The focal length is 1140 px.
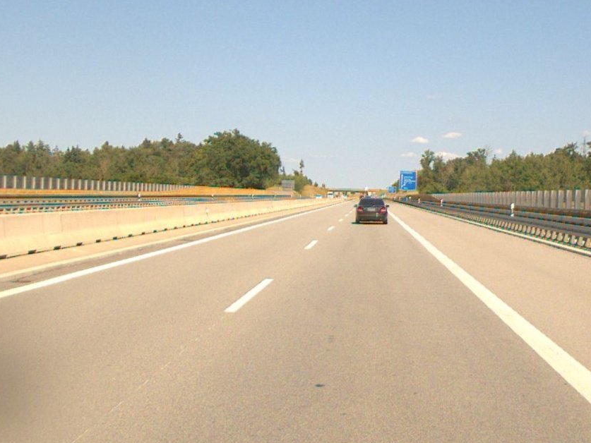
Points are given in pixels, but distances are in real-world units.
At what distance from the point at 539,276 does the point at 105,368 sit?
12.7 meters

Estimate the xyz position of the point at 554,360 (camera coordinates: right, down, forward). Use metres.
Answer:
(2.47, 1.27, 10.73)

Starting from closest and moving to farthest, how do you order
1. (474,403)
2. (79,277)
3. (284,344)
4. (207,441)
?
(207,441) < (474,403) < (284,344) < (79,277)

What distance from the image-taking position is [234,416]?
822 centimetres

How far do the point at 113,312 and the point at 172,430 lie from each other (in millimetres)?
7735

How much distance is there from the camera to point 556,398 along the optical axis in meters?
8.70

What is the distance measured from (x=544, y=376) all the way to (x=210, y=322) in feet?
17.9

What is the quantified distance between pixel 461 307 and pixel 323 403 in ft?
24.4

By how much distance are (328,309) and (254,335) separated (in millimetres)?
2981

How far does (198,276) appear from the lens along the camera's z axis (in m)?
21.7

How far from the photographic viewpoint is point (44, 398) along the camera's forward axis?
9032 millimetres

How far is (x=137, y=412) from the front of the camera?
8.41 m

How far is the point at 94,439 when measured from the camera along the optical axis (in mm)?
7405

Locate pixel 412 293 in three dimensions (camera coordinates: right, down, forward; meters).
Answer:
(1.87, 1.10, 18.21)

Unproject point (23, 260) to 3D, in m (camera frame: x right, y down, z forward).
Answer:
(-5.52, 0.76, 23.91)

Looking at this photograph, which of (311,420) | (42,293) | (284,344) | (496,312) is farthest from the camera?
(42,293)

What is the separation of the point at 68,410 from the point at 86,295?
973 cm

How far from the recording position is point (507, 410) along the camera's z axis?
8252 millimetres

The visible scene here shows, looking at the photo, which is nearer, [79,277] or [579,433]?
[579,433]

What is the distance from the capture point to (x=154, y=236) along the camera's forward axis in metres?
36.7

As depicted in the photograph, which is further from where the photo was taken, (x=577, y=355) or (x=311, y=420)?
(x=577, y=355)

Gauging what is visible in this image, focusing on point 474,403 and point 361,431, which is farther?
point 474,403

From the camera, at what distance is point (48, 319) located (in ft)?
47.8
